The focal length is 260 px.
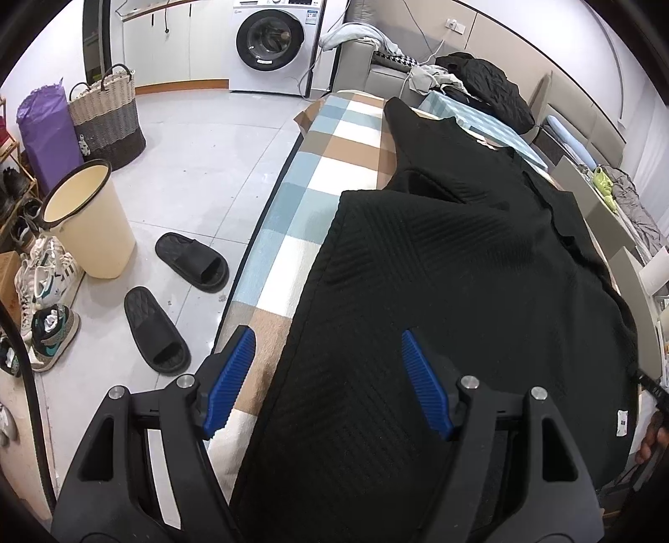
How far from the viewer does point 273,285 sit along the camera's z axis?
0.650ft

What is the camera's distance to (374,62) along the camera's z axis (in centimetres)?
153.3

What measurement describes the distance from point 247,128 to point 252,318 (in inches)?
65.17

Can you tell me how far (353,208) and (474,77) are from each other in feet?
7.123

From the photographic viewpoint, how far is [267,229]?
0.233m

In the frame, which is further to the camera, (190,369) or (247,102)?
(247,102)

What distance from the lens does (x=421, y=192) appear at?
24.4cm

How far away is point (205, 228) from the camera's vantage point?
3.010ft

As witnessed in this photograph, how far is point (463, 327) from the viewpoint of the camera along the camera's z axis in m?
0.171

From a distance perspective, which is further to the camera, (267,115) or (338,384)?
(267,115)

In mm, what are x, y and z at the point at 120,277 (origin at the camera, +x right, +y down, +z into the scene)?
(-754, 47, 715)

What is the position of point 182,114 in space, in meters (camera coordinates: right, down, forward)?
(-1.145, -1.184, 1.543)

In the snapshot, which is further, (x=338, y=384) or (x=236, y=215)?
(x=236, y=215)

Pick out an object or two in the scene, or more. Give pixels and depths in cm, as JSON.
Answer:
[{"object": "black ribbed garment", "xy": [452, 267], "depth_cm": 19.2}, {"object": "slippers", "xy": [154, 331], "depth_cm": 59.6}, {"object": "checked blanket", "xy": [293, 217], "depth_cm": 24.7}]

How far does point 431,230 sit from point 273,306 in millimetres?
139

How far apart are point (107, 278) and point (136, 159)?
35.40 inches

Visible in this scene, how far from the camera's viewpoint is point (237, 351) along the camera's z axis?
0.311ft

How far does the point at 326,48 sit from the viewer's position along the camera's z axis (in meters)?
1.325
